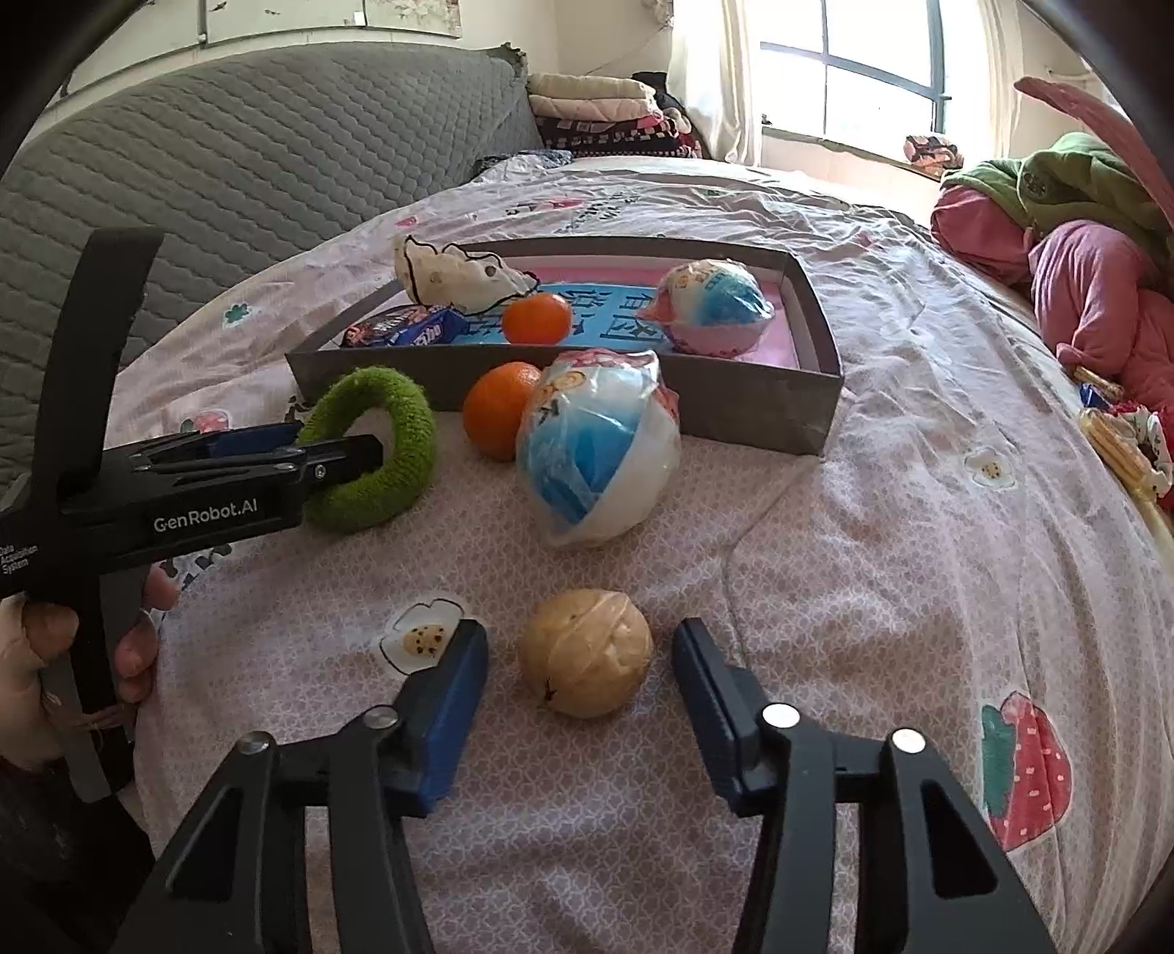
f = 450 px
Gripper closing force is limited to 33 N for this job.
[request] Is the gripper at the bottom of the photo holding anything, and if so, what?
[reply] No, its jaws are open on either side of a round tan object without gripping it.
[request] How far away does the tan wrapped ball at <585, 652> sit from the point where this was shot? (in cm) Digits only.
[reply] 10.1
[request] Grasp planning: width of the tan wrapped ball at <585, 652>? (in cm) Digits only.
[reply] 3.2
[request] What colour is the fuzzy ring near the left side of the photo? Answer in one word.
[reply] Green
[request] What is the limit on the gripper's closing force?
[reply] 33 N
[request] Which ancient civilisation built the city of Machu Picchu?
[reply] The Inca
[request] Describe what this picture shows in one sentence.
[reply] Two grippers work over a bed with a patterned sheet, where a walnut-like ball, a fuzzy ring, orange fruits and wrapped items lie in and around a shallow box.
